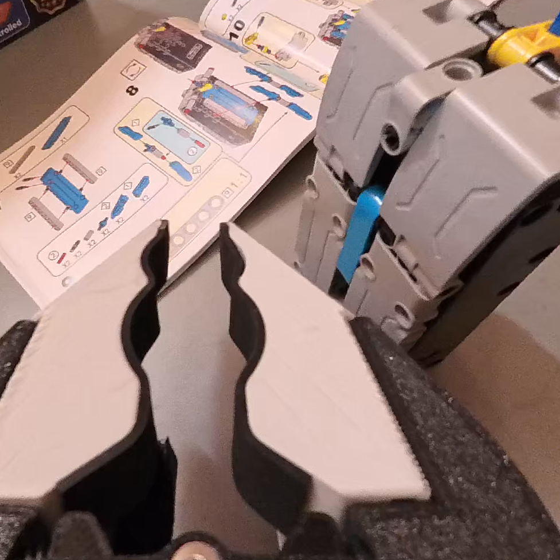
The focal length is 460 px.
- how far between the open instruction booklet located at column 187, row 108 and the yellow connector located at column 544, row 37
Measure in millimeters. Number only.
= 166
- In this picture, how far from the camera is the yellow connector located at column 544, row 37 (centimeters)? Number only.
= 10
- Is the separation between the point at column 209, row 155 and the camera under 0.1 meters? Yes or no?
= No
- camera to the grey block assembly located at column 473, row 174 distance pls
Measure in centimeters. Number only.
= 9
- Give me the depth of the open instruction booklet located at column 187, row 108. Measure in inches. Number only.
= 9
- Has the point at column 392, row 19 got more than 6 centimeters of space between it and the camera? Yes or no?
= Yes
